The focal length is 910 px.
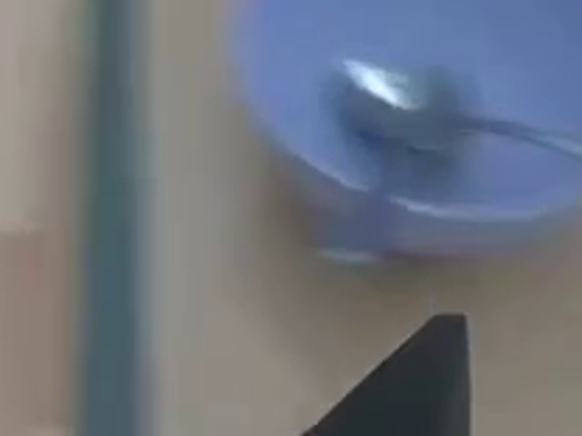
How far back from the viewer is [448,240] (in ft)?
0.99

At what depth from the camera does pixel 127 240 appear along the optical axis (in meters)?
0.37

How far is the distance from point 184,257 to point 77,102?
0.09 meters

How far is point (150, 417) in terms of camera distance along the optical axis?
328mm

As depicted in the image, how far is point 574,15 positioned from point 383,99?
85 mm

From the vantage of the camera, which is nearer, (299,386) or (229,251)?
(299,386)

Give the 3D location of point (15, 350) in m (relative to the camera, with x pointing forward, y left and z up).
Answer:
(0.341, 0.093, -0.046)

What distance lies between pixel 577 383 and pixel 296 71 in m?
0.16

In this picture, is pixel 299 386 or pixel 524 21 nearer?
pixel 299 386

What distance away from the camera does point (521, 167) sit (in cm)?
35.9

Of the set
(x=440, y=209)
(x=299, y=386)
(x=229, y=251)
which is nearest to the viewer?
(x=440, y=209)

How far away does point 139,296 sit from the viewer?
0.35 m

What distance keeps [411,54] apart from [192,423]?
178 mm

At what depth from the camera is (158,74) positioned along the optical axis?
1.345ft

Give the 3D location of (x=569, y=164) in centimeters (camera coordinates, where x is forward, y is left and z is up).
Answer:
(32.0, -10.1, 1.9)

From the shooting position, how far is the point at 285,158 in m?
0.31

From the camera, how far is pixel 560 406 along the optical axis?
0.33 metres

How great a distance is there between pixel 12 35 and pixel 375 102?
161 millimetres

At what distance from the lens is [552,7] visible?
0.36 meters

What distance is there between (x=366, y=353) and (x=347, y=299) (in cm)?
2.3

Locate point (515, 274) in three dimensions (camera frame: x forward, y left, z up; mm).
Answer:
(362, -91, -23)

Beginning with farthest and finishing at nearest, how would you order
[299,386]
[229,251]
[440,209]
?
[229,251] > [299,386] > [440,209]

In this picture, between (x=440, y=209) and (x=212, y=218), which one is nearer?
(x=440, y=209)
